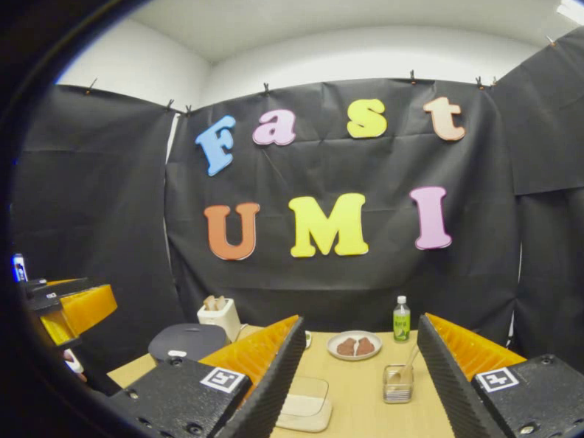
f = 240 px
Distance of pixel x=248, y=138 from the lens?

Pixel x=248, y=138 sits about 47.7 in away.

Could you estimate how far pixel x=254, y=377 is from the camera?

Looks like 3.1 in.

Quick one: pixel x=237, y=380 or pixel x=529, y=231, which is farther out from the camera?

Pixel x=529, y=231 lies farther out.

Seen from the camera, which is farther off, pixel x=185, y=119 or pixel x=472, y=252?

Pixel x=185, y=119 is the farther one.

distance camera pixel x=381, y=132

Roughly 41.0 in.

